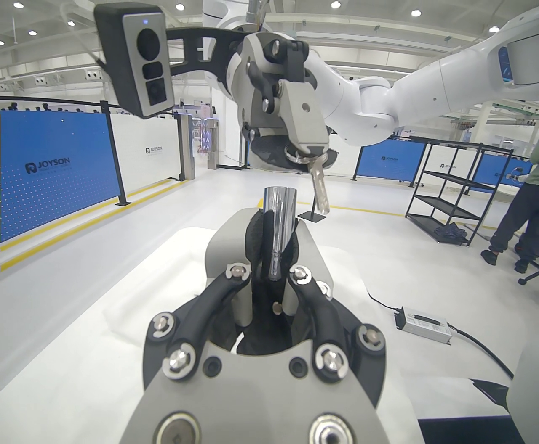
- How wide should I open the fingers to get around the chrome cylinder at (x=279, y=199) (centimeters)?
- 1.4 cm
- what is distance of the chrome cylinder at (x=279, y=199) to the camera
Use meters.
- 0.105 m
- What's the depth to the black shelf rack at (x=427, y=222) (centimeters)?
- 260.2 cm
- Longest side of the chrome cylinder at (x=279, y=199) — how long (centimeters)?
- 4.9 cm
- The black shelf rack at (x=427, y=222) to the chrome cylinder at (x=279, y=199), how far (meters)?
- 3.366 m
